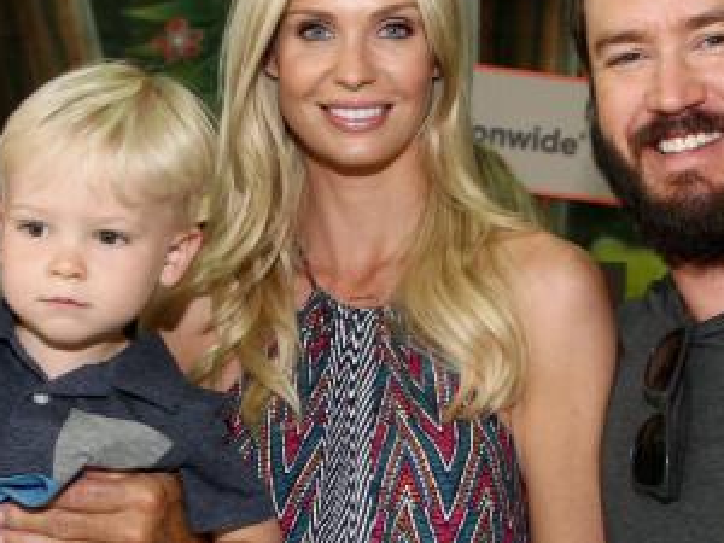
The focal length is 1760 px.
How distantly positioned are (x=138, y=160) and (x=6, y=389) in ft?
1.18

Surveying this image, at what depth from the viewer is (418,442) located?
2577mm

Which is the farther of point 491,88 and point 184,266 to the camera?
point 491,88

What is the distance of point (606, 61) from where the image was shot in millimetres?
2617

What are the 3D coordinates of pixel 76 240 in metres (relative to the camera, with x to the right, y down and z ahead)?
(-0.39, -0.04, 2.39)

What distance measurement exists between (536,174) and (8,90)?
144 centimetres

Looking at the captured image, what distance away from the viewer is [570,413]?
2641 millimetres

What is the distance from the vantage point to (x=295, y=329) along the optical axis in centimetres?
269

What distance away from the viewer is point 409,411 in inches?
102

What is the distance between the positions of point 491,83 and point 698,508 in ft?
7.46

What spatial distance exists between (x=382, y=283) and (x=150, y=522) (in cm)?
57

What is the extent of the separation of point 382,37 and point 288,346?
49cm

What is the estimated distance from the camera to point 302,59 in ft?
8.83

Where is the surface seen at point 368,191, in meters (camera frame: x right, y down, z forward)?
(0.01, -0.13, 2.80)

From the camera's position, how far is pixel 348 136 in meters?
2.67

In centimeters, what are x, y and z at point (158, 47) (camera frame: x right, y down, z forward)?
(-55, -60, 478)

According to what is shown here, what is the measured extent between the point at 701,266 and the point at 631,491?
347 millimetres

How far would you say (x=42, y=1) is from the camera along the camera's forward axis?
4803 mm

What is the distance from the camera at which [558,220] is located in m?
4.62

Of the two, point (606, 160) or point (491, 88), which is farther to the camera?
point (491, 88)
